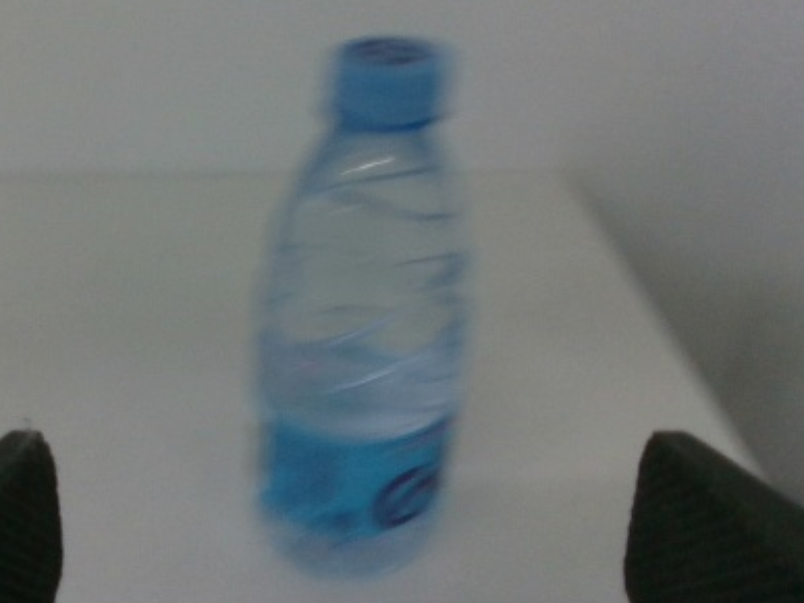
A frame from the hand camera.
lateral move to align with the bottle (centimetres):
1.1 right
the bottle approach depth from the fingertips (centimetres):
14.2
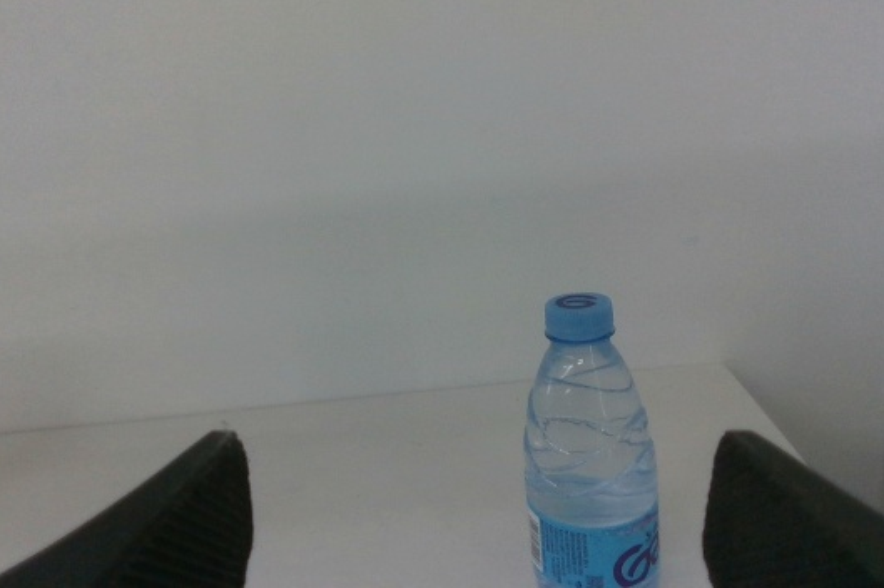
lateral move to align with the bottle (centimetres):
6.5 right
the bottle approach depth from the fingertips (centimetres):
20.5
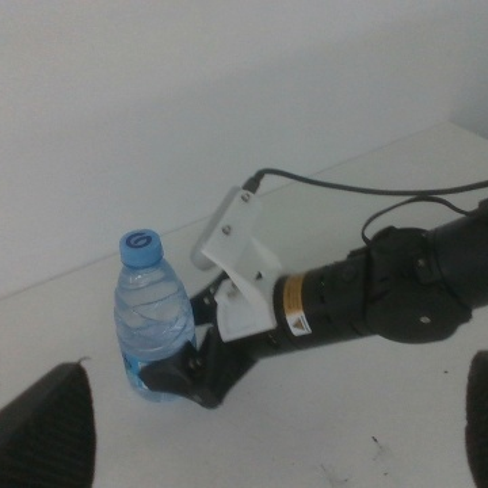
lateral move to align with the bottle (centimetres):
8.7 left
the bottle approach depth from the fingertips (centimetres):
32.7
